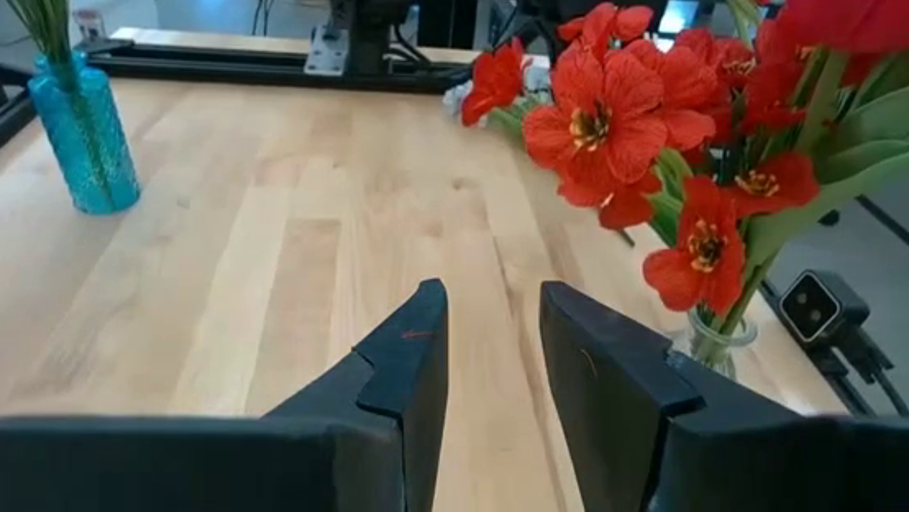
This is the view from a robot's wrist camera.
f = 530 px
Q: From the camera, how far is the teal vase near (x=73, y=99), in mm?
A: roughly 421 millimeters
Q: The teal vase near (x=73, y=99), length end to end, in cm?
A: roughly 13.1 centimeters
